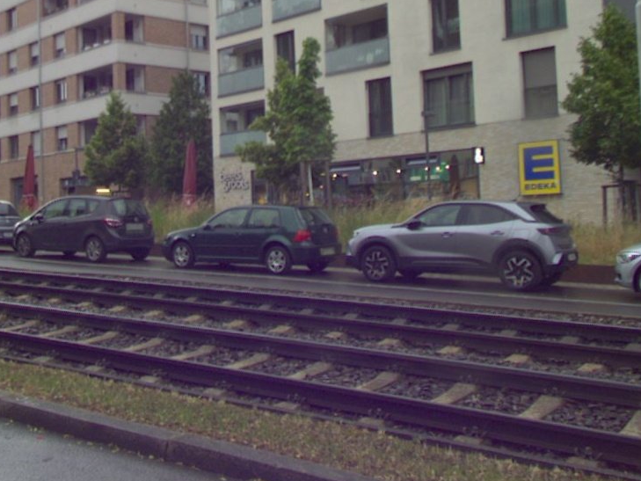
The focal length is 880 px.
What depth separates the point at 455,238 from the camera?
1628 centimetres

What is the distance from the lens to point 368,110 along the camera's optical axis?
3690 cm

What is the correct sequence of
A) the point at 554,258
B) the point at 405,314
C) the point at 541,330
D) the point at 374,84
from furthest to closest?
1. the point at 374,84
2. the point at 554,258
3. the point at 405,314
4. the point at 541,330

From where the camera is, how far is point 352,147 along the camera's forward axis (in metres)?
37.3

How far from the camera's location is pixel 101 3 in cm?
4921

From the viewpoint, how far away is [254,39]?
40903 mm

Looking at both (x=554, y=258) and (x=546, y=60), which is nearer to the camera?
(x=554, y=258)

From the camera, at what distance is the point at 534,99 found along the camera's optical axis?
105 feet

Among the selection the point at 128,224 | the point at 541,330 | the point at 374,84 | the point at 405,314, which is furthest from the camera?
the point at 374,84

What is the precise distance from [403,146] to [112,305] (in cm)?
2497

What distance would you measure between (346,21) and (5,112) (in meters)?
29.5

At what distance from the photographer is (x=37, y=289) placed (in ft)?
46.4

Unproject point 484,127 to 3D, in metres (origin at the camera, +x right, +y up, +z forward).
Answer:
(5.79, 4.02, 33.26)

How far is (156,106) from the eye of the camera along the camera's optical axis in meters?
50.4

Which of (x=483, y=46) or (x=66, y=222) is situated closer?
(x=66, y=222)

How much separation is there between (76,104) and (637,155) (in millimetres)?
37263

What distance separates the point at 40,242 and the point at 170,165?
24.4 meters

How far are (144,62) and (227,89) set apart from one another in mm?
10031

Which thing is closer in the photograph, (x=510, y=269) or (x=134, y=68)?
(x=510, y=269)

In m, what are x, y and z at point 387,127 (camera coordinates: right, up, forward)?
(2.70, 4.64, 37.74)

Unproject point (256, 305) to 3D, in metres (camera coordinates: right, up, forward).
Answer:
(-0.92, -0.88, 12.40)

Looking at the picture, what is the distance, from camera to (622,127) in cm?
2162

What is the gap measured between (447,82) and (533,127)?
404 cm
